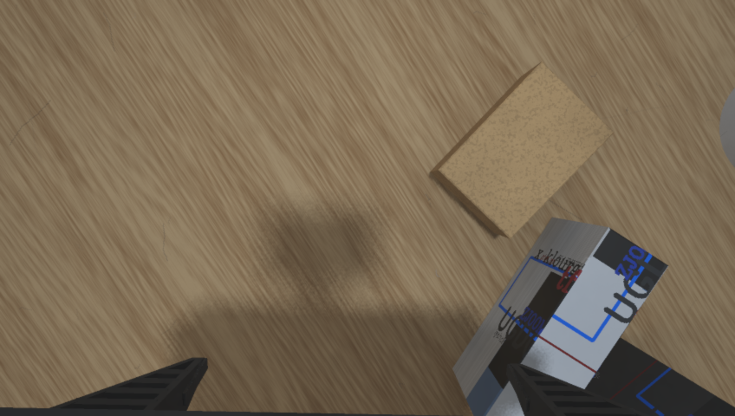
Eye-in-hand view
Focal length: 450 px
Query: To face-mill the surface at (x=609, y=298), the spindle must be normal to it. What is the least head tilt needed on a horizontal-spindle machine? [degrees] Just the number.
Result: 90
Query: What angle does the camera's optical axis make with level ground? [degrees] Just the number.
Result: 87
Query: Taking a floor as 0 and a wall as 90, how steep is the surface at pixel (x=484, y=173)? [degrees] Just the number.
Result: 0
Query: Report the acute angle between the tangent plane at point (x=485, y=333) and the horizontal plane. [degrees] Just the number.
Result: 90
